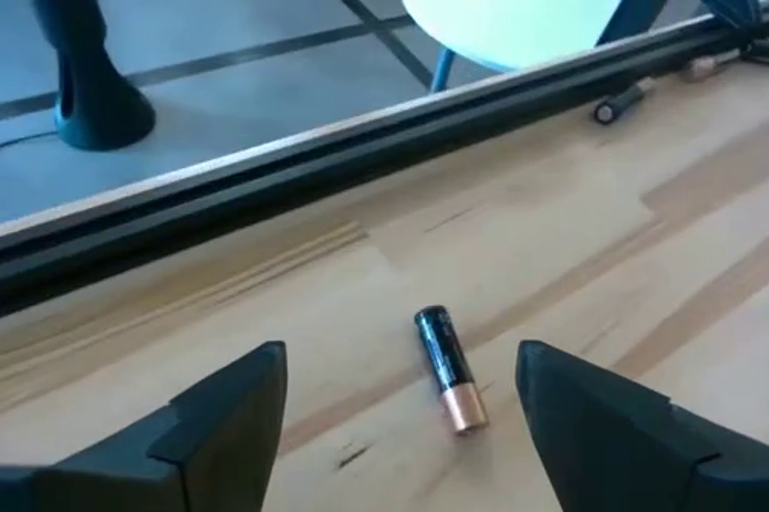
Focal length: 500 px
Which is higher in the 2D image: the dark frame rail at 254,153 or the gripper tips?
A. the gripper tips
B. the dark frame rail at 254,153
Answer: B
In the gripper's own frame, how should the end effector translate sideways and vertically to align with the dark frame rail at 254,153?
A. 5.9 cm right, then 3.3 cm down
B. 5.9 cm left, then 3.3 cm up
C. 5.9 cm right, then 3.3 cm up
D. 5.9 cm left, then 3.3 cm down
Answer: B
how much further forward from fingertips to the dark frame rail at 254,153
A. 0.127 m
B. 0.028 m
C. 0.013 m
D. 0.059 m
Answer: A
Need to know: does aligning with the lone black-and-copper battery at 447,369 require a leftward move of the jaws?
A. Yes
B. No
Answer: B
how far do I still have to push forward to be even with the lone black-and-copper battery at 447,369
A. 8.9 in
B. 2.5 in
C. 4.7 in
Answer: B
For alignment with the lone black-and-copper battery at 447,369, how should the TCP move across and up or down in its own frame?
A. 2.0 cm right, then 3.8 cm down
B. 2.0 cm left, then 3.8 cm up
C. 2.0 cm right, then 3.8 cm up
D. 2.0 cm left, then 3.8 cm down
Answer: A
